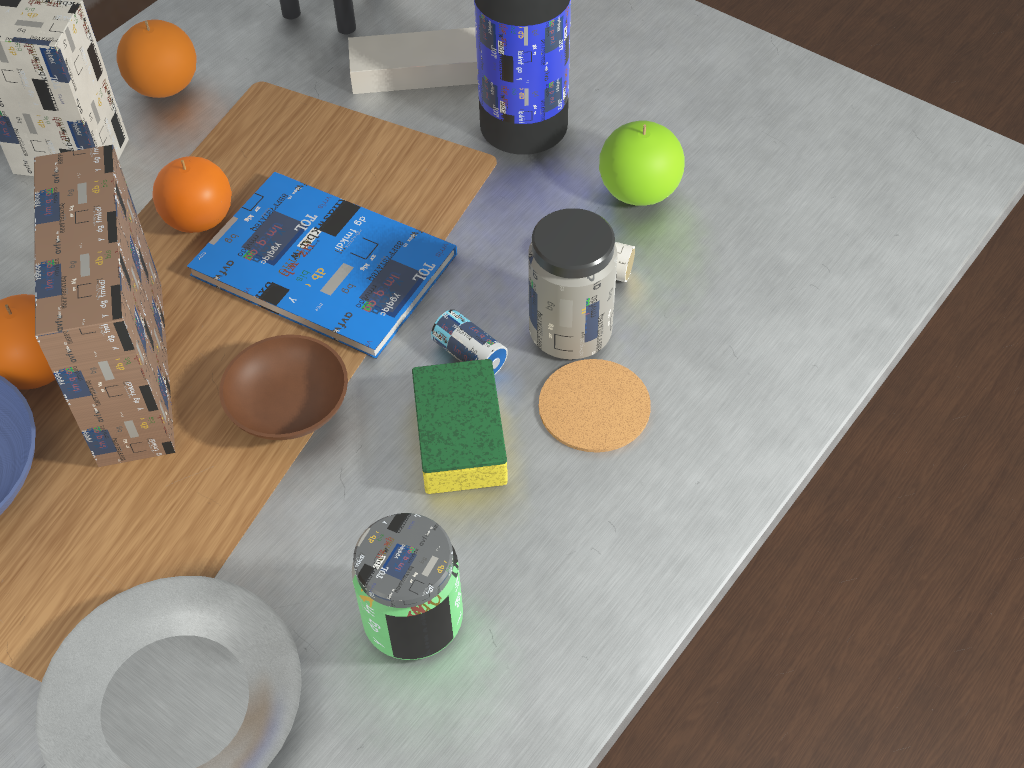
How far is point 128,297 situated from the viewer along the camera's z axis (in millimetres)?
1005

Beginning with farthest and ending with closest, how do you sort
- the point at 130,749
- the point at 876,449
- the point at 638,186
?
1. the point at 876,449
2. the point at 638,186
3. the point at 130,749

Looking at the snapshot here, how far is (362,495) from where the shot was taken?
1074mm

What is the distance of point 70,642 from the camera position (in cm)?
97.6

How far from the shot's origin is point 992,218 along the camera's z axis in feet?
4.08

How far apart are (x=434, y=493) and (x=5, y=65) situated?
21.59 inches

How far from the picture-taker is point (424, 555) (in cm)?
93.1

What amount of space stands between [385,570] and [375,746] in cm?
13.1

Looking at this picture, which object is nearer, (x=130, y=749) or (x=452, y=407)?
(x=130, y=749)

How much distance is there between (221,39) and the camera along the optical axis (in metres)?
1.42

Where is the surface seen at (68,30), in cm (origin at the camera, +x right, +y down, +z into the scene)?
(-39.1, -31.2, 117.4)

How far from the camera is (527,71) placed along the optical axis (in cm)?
122.3

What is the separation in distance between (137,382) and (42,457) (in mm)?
143

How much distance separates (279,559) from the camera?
104.0 centimetres

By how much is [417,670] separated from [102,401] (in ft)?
1.05

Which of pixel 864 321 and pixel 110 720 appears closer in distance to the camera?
pixel 110 720

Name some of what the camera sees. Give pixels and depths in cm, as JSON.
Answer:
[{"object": "bowl", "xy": [283, 387], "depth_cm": 113.4}, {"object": "jar", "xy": [572, 283], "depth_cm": 106.9}]

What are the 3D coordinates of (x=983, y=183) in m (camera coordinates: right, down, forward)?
(0.450, -0.192, 1.272)
